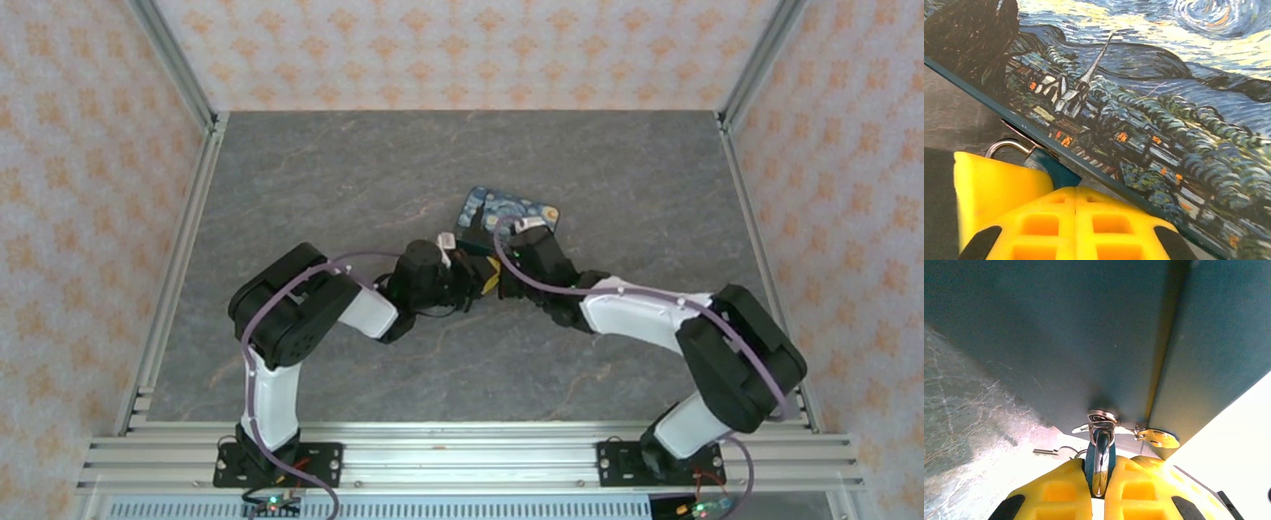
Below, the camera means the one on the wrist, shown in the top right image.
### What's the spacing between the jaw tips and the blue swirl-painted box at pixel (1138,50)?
2 in

